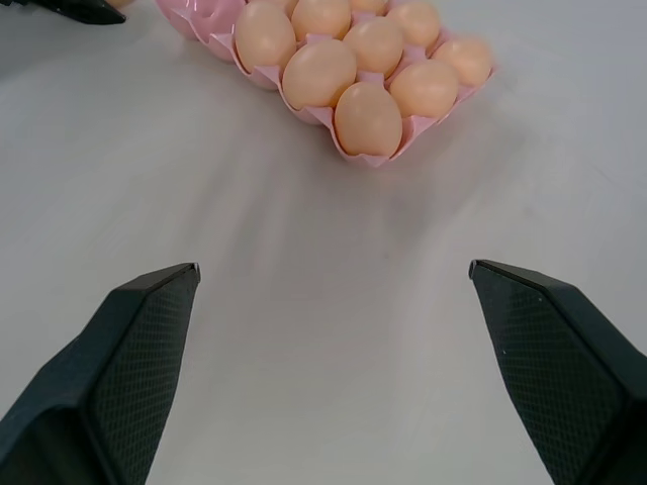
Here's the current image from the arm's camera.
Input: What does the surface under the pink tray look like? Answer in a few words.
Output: A plain, pale white surface
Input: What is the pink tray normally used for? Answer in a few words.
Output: Holding eggs
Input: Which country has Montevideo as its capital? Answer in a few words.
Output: Uruguay
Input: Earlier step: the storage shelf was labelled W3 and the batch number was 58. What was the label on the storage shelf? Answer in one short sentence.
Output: The storage shelf was labelled W3.
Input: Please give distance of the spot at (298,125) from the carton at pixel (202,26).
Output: ~9.8 cm
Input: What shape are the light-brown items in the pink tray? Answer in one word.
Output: Oval
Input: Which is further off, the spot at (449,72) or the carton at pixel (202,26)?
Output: Probably the carton at pixel (202,26).
